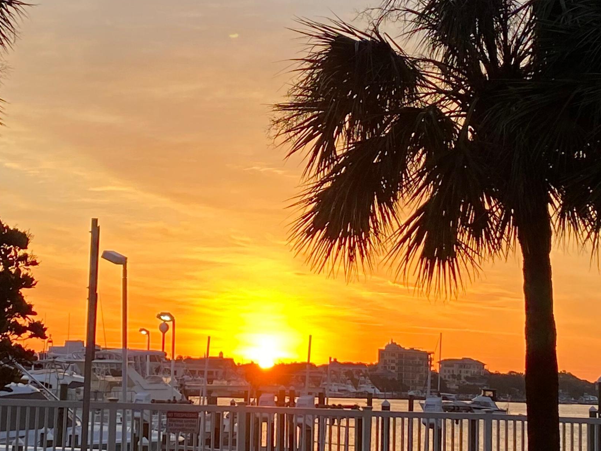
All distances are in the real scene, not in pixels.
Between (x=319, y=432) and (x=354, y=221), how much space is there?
4.01 m

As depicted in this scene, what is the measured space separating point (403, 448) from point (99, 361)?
49.6 m

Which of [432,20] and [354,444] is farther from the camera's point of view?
[354,444]

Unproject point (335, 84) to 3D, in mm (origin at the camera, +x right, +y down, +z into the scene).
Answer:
(355, -1428, 13865)

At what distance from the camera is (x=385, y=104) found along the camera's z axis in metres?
13.8

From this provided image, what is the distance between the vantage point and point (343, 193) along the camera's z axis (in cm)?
1370

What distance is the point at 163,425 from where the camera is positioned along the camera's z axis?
16873 mm

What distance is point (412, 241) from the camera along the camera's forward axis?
45.4 feet

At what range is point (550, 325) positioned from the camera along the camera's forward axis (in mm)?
13911

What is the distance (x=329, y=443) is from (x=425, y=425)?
132 centimetres

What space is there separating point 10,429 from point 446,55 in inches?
270

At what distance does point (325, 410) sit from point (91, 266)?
8313mm

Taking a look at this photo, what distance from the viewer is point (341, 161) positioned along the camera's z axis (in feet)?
45.5

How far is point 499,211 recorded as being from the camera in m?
14.2

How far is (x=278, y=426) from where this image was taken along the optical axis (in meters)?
16.7

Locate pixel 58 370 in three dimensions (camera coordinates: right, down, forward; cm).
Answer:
(-907, 543, 5080)

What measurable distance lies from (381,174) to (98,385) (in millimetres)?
43352

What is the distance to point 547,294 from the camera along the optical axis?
1387 cm

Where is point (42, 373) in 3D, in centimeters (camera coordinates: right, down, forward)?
(-936, 536, 4925)
